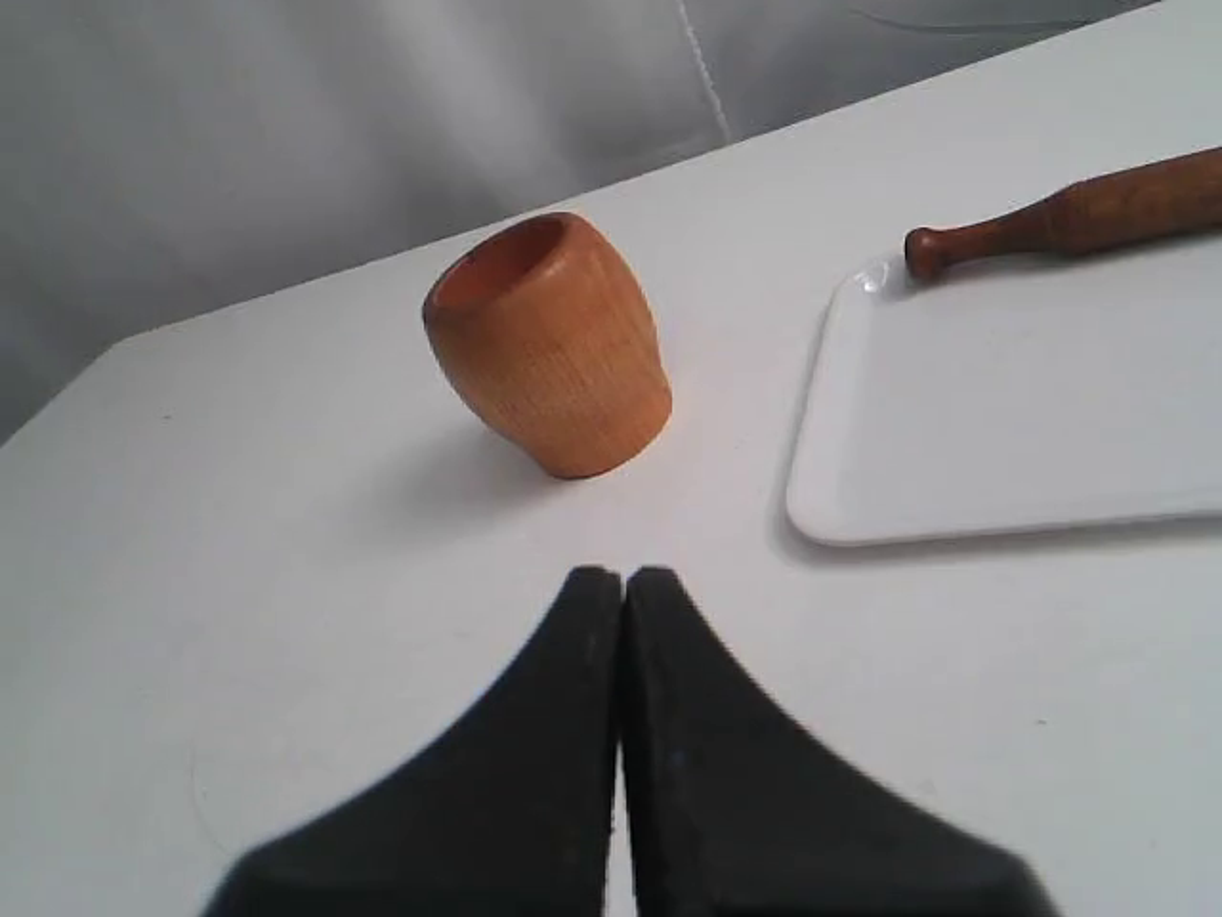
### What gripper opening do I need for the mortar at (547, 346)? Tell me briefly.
Best guess: 9.8 centimeters.

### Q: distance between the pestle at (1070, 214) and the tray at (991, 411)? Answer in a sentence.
It comes to 11.0 centimeters.

